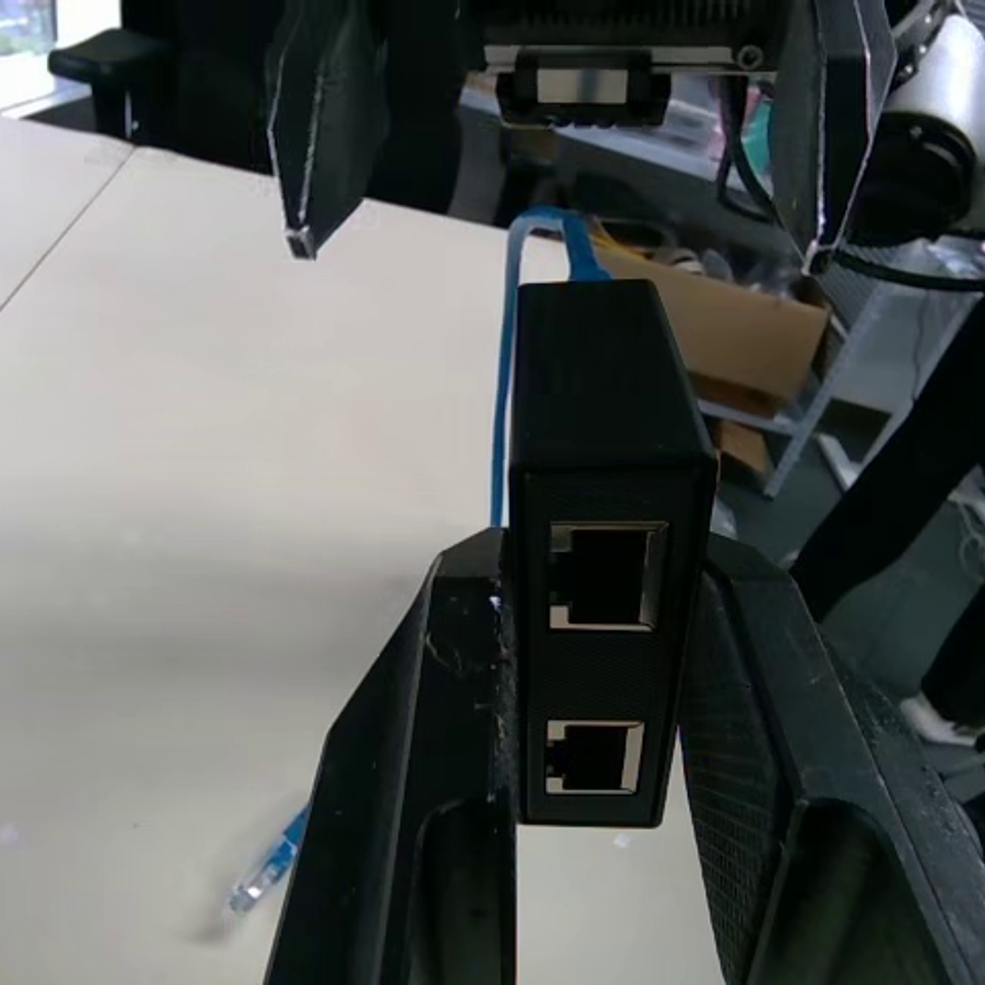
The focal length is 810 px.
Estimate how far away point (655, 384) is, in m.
0.086
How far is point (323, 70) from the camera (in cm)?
12.3
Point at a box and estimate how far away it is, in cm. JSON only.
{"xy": [604, 511], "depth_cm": 7.9}
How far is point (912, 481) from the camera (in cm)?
121.0
